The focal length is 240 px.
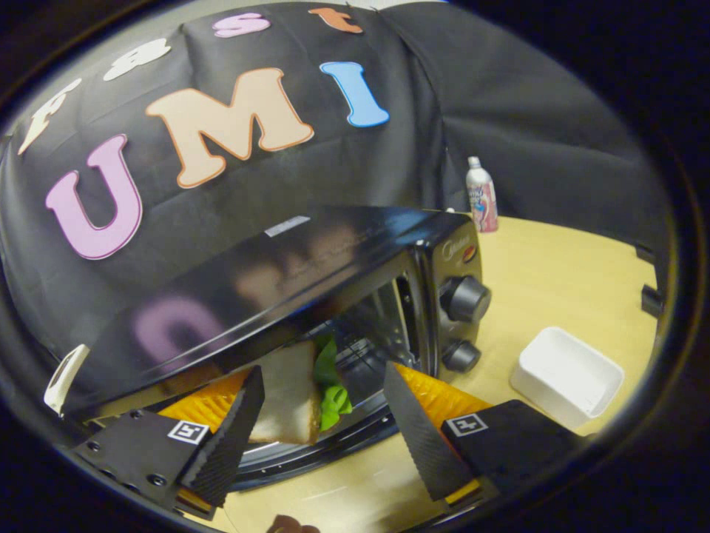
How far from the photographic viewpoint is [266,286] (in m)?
0.13

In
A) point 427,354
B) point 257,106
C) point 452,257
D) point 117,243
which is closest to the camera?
point 452,257

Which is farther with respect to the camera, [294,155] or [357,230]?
[294,155]

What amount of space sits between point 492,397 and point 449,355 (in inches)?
4.00

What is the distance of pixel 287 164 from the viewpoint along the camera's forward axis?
520 mm

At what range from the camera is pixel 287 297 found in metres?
0.11

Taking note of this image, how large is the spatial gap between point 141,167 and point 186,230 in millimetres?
220

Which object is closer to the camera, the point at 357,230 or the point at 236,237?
the point at 357,230

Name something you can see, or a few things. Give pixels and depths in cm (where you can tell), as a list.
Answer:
- white rectangular tray (566, 377)
- table (555, 281)
- wire rack (367, 344)
- black toaster oven (289, 274): 13.4 cm
- small bottle (482, 194): 45.0 cm

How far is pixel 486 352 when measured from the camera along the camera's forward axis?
24.6 cm

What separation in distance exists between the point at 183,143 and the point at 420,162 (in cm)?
69.6

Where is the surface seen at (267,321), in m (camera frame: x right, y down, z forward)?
(-0.037, 0.027, 0.095)

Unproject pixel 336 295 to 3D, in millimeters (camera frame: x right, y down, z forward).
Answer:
(-8, 15, 107)

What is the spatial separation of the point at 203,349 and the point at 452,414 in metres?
0.11

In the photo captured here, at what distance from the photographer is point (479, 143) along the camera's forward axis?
28.63 inches

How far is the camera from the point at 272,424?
0.12m

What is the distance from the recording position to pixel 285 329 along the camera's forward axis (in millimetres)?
97

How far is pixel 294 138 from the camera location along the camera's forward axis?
19.86 inches
